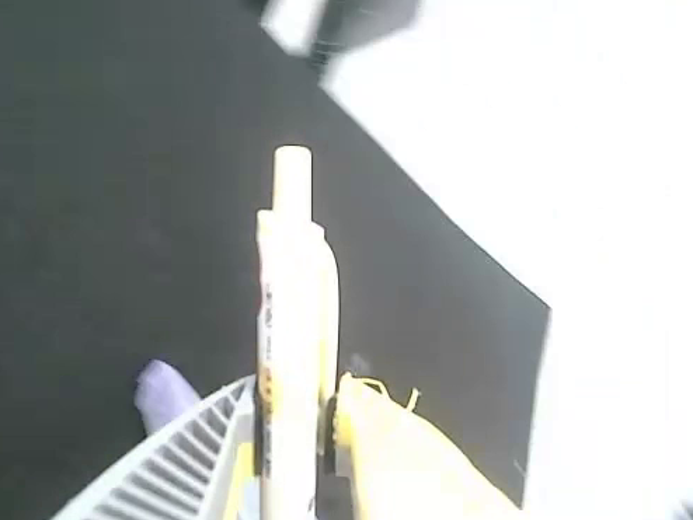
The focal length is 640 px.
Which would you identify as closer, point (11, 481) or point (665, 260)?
point (11, 481)

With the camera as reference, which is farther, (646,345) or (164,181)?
(646,345)

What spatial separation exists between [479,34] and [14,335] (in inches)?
38.33

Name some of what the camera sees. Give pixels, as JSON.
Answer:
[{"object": "yellow pen", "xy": [291, 278]}]

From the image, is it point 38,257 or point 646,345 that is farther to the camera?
point 646,345

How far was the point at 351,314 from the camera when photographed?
484mm

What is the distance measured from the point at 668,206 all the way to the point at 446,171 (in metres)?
0.324

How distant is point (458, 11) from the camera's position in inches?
45.36

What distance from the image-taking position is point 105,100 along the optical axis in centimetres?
34.2

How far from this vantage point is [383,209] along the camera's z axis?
52.7cm

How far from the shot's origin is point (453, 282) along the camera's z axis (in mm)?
602

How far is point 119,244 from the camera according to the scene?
13.53 inches

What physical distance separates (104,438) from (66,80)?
18.8cm

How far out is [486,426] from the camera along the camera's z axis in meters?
0.621

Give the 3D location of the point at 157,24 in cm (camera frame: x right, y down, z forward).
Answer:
(-11.0, -13.8, 36.9)

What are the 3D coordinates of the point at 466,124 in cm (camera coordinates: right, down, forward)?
(18.7, -21.3, 101.0)

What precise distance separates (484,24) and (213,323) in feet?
2.918

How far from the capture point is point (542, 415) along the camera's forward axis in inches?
28.75
